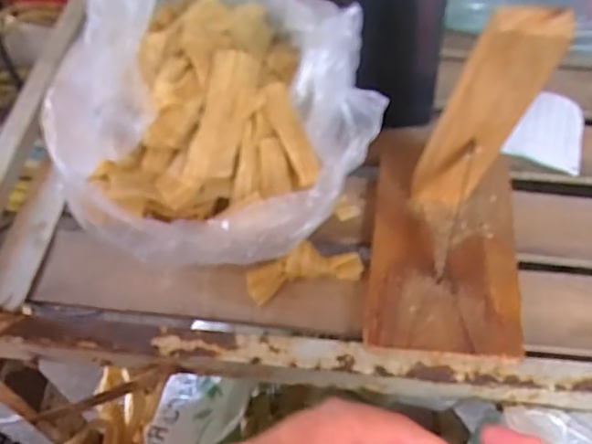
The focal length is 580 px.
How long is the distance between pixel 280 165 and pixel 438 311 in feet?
0.480

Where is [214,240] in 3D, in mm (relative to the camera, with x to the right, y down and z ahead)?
(-52, 12, 369)

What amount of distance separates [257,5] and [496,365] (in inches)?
13.38

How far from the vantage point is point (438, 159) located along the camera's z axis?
0.390 metres

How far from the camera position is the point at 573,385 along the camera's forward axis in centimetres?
37.6

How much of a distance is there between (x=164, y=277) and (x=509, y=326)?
23.7 centimetres

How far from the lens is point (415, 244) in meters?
0.416

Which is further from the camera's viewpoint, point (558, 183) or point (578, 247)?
point (558, 183)

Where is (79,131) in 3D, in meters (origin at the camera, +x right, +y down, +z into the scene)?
(-0.136, -0.057, 0.365)

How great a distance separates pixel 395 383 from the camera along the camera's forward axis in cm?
39.6

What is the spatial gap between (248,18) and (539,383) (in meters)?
0.355

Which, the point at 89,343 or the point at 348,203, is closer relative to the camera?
the point at 89,343

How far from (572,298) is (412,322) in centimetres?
12.2

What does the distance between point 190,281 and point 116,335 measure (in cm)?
6.2

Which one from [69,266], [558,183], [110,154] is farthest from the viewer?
[558,183]

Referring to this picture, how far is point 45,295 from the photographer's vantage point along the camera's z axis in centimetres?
40.0

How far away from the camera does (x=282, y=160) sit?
409 mm

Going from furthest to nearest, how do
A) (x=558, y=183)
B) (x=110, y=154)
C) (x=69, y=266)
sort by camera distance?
(x=558, y=183) > (x=69, y=266) > (x=110, y=154)

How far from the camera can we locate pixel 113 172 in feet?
1.300

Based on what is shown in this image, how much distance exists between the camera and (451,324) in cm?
38.5

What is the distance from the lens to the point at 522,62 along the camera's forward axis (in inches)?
11.97

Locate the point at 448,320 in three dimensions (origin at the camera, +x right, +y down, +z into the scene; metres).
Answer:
(0.101, 0.065, 0.386)
